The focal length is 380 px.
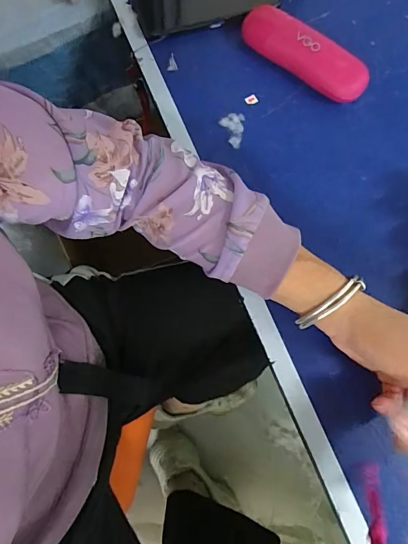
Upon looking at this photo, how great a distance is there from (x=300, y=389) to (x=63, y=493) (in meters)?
0.263

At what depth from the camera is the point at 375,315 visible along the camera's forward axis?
0.298m

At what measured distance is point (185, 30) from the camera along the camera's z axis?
0.415 meters

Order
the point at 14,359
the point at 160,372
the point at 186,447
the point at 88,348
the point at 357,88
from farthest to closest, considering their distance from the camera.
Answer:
1. the point at 186,447
2. the point at 160,372
3. the point at 88,348
4. the point at 357,88
5. the point at 14,359

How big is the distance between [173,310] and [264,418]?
1.545ft

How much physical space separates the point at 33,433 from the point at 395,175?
0.416 metres

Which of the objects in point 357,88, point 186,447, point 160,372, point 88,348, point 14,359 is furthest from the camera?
point 186,447

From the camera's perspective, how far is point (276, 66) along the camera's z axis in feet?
1.336

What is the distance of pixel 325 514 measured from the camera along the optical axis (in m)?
0.799

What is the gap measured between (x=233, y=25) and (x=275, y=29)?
51mm

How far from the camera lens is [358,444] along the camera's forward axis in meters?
0.353

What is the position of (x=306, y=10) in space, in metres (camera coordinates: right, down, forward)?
(0.123, -0.313, 0.427)

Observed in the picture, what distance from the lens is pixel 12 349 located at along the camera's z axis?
0.274 metres

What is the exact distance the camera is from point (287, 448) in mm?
850

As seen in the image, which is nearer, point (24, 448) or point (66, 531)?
point (24, 448)

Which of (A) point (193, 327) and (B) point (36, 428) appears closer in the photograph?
(B) point (36, 428)

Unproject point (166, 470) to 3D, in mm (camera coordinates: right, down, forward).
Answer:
(-71, 370, 756)

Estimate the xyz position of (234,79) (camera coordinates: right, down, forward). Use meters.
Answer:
(0.034, -0.218, 0.409)

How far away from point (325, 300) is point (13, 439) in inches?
10.14

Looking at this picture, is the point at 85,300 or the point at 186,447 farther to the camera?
the point at 186,447

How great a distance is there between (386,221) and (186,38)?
0.995 ft

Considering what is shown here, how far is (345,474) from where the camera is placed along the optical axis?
351 millimetres

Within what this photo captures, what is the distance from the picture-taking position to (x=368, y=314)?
11.75 inches
